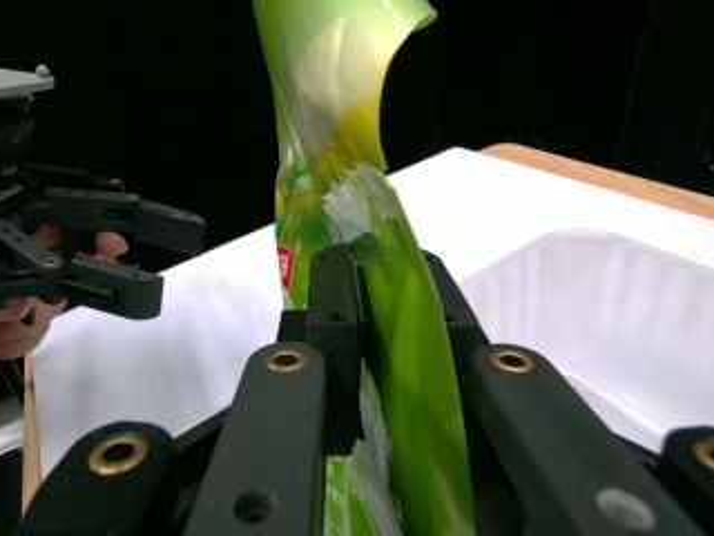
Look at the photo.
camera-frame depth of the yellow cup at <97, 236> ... Not visible
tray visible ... Y
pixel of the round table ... No round table visible
